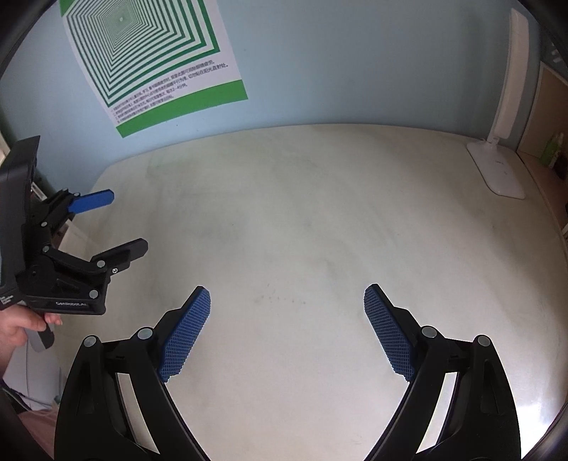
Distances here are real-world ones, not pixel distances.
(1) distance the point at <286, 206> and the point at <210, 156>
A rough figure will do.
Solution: About 0.24 m.
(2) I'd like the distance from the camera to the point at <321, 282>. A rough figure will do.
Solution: About 0.24 m.
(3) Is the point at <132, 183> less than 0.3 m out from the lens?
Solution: No.
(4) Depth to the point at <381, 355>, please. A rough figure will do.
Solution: About 0.18 m.
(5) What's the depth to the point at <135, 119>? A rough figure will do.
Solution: About 0.46 m.
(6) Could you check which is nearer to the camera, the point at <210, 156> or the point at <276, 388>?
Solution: The point at <276, 388>.
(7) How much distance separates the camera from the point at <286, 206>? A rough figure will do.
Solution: About 0.31 m.
